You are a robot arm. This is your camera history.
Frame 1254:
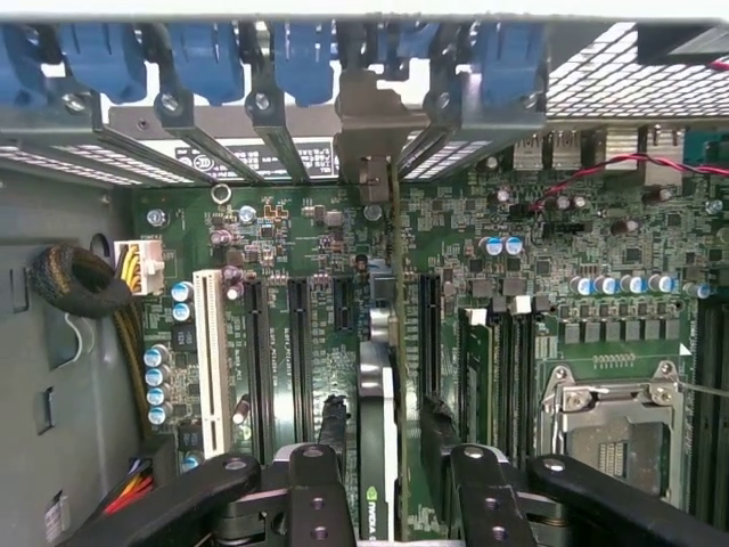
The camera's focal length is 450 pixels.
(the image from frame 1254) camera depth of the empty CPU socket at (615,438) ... 22.7 cm
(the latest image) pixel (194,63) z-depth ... 8.5 cm
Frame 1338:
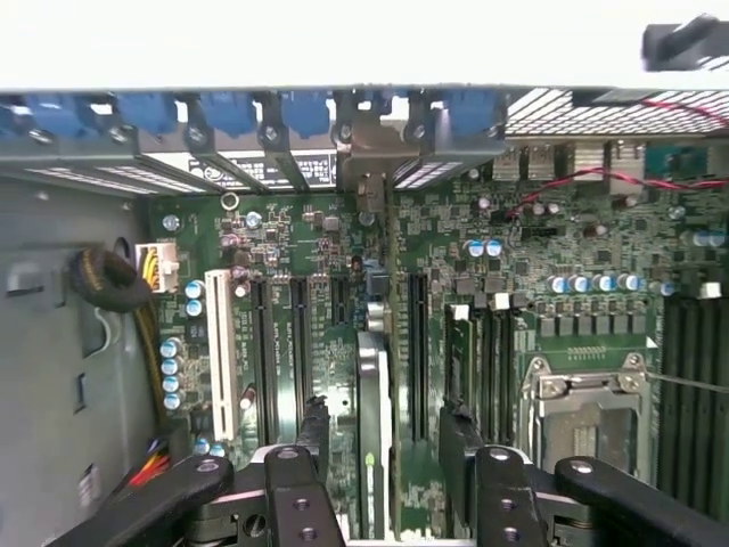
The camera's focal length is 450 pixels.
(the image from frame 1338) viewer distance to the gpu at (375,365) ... 17.3 cm
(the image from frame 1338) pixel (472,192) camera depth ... 23.6 cm
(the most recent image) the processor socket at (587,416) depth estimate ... 24.9 cm
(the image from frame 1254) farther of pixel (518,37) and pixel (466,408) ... pixel (466,408)
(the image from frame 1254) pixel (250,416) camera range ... 21.5 cm
